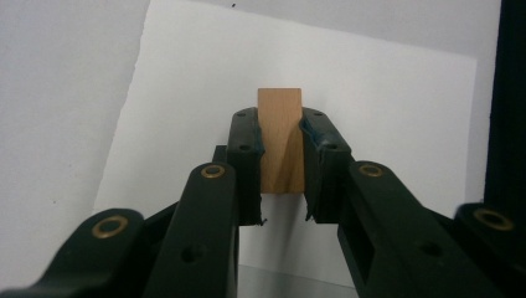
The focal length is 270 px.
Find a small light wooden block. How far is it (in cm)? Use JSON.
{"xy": [282, 108], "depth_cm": 10.0}
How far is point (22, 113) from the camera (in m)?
0.114
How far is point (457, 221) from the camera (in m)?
0.065
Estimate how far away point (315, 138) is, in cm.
8.7
